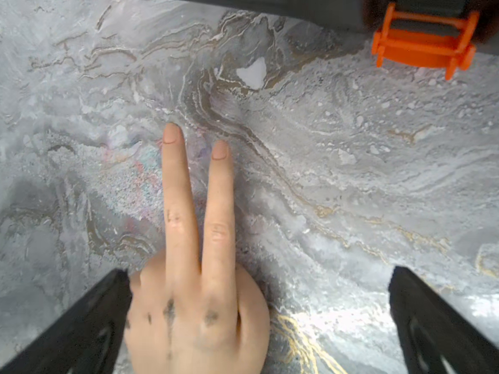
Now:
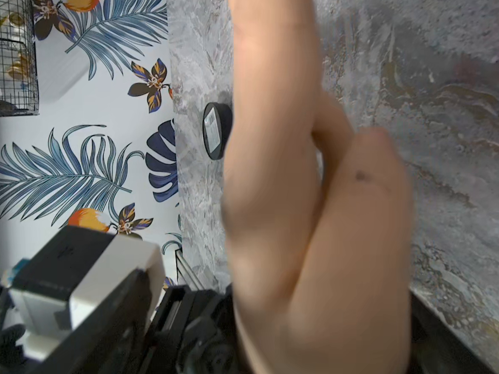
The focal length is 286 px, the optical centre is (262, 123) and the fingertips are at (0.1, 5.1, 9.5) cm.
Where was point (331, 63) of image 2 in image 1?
[51, 222]
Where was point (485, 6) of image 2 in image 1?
[129, 186]
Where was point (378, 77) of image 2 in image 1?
[85, 232]
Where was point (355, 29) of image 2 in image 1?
[64, 194]
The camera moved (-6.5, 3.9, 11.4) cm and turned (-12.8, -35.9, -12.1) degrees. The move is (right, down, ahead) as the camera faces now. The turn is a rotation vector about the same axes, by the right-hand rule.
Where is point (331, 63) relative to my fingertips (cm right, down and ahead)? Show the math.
Same point in image 1: (51, 222)
Lens distortion: small
Corrected for the turn = (51, 222) rotated by (12.8, 35.9, 12.1) degrees = (256, 122)
Shift in x = 256 − 331 = -75 px
Pixels from centre = 256 − 262 = -6 px
Depth = (focal length × move right − pixels from centre × move ahead) ÷ shift = (286 × (-6.5) − (-6) × 11.4) ÷ (-75) = (-1859 − (-68.4)) ÷ (-75) = -1790.6 ÷ (-75) = 23.9 cm
Right of the camera ≈ 5.8 cm
Down from the camera ≈ -4.7 cm
Offset = (right, down, depth) − fingertips = (5.8, -4.7, 23.9) − (0.1, 5.1, 9.5) = (5.7, -9.8, 14.4) cm
Between the fingers? no
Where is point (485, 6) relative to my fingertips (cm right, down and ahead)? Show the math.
Same point in image 1: (129, 186)
Lens distortion: small
Corrected for the turn = (129, 186) rotated by (12.8, 35.9, 12.1) degrees = (315, 109)
Shift in x = 315 − 485 = -170 px
Pixels from centre = 315 − 262 = 53 px
Depth = (focal length × move right − pixels from centre × move ahead) ÷ shift = (286 × (-6.5) − 53 × 11.4) ÷ (-170) = (-1859 − 604.2) ÷ (-170) = -2463.2 ÷ (-170) = 14.5 cm
Right of the camera ≈ 11.4 cm
Down from the camera ≈ -5.5 cm
Offset = (right, down, depth) − fingertips = (11.4, -5.5, 14.5) − (0.1, 5.1, 9.5) = (11.3, -10.6, 5.0) cm
Between the fingers? no
